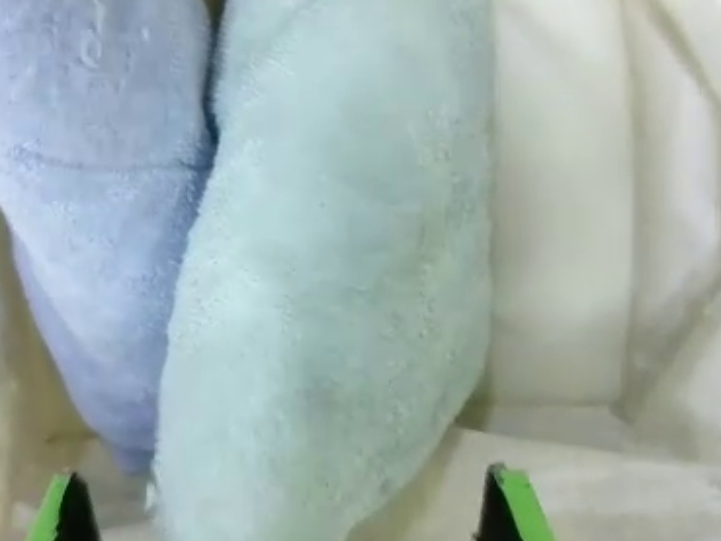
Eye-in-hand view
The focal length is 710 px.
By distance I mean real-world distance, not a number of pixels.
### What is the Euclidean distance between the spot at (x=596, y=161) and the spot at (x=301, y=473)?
I'd say 0.194m.

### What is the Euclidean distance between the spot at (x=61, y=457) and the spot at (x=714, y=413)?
I'd say 0.258m.

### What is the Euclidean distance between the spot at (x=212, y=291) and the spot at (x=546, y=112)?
I'd say 0.175m.

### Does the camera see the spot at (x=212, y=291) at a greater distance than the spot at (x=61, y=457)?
no

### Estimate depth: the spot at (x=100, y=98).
Somewhere near 0.148m.

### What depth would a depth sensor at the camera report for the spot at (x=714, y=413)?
The camera is 0.211m from the spot at (x=714, y=413).

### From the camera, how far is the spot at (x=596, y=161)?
Its depth is about 0.271m.

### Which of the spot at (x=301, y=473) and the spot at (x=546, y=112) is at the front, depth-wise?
It looks like the spot at (x=301, y=473) is nearer.

